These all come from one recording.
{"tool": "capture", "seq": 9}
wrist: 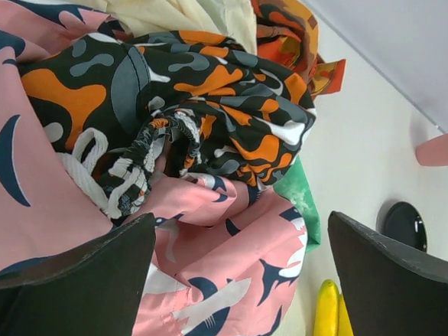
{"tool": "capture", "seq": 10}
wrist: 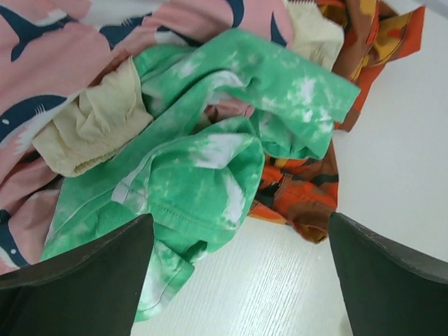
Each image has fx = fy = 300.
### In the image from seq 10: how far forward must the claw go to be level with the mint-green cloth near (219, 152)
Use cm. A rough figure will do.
8 centimeters

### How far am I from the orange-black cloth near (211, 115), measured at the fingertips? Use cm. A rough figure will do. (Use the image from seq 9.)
11 centimeters

